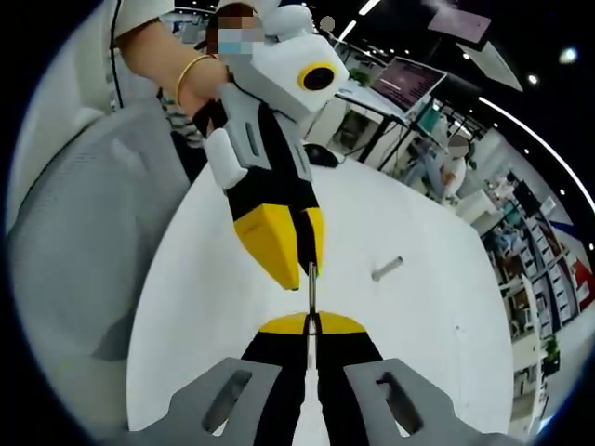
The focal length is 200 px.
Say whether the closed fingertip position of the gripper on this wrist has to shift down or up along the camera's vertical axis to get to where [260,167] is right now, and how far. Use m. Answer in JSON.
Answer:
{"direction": "up", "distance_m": 0.091}

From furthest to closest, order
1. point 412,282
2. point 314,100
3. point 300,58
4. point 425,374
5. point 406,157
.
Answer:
point 406,157
point 412,282
point 425,374
point 314,100
point 300,58

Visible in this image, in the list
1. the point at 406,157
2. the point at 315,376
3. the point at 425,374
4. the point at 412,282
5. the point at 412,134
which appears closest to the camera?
the point at 315,376

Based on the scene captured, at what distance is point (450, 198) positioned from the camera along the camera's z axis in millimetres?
1791

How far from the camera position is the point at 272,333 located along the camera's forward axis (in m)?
0.079

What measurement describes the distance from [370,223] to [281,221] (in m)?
0.335

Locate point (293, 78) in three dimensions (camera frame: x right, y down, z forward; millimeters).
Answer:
(-9, -97, 102)

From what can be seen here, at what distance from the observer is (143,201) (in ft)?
0.633

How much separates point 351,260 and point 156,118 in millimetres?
374

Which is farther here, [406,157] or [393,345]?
[406,157]

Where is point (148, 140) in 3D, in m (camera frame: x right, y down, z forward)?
(-0.211, -0.113, 0.177)

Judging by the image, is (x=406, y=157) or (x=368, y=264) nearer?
(x=368, y=264)

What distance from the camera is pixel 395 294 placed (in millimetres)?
308

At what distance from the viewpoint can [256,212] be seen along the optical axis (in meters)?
0.088

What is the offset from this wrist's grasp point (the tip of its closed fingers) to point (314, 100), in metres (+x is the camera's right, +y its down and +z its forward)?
(0.001, -0.160, 0.006)

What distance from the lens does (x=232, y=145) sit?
0.085m

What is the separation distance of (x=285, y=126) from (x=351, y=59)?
5.454 meters

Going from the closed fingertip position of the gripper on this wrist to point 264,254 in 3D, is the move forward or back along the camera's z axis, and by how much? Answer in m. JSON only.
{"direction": "back", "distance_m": 0.033}

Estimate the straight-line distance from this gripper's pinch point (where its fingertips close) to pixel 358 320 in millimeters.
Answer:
163

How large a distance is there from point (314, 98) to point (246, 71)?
59 millimetres

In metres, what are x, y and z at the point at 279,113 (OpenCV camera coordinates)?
(-0.023, -0.090, 0.139)

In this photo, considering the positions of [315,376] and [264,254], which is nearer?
[264,254]

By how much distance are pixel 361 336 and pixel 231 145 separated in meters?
0.107

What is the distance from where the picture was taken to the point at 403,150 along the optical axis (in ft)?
6.262

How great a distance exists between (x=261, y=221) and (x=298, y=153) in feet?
0.265

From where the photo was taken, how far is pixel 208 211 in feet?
0.870

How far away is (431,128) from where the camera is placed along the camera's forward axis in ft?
4.528
